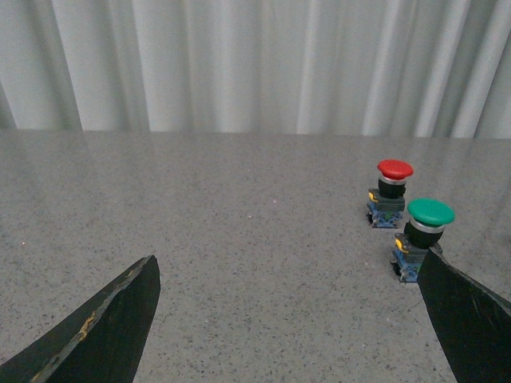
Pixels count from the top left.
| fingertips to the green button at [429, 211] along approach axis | 15.6cm |
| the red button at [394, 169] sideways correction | 14.5cm right |
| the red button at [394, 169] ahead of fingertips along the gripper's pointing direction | 24.0cm |
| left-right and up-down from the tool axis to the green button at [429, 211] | 14.4cm right, 8.5cm down |
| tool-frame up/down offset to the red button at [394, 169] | 8.3cm down |
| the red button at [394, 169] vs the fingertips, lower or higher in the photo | higher |
